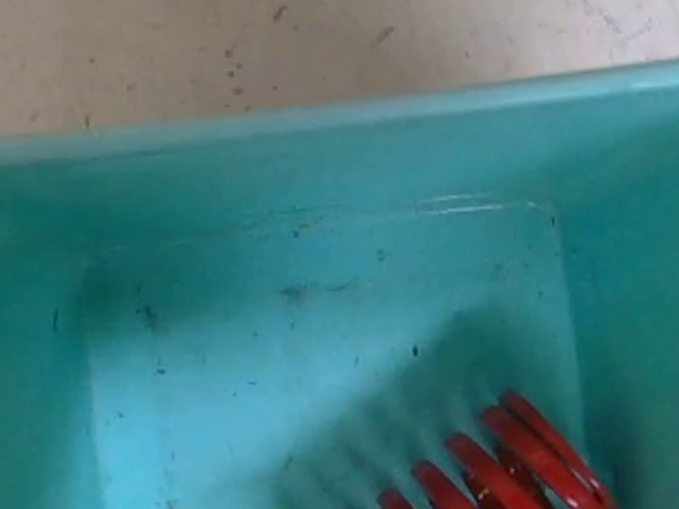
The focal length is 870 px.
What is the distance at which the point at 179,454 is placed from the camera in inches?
6.25

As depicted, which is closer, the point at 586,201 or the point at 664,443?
the point at 664,443

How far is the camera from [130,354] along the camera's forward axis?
159 mm

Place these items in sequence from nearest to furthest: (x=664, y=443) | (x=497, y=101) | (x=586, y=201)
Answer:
(x=497, y=101) < (x=664, y=443) < (x=586, y=201)

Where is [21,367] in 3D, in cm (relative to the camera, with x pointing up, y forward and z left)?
(-1.7, 13.1, 4.9)

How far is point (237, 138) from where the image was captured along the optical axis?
0.305 ft

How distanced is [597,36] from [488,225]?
0.139 ft

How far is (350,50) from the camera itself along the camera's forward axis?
6.48 inches

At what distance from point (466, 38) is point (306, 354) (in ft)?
0.218

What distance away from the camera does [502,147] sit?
0.115 metres

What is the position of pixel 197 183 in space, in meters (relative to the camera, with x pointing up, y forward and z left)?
(0.009, 0.113, 0.019)

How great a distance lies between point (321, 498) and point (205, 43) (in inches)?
3.44

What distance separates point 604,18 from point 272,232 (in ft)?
0.245

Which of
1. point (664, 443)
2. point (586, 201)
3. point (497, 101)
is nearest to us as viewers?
point (497, 101)

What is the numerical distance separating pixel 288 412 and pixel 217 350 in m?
0.017

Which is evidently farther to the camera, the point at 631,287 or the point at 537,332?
the point at 537,332

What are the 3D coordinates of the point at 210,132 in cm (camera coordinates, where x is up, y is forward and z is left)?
(1.3, 9.2, 1.4)

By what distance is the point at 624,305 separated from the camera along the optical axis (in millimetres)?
139

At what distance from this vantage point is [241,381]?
15.9 centimetres

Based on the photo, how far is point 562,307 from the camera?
160mm

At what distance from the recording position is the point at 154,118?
6.43 inches
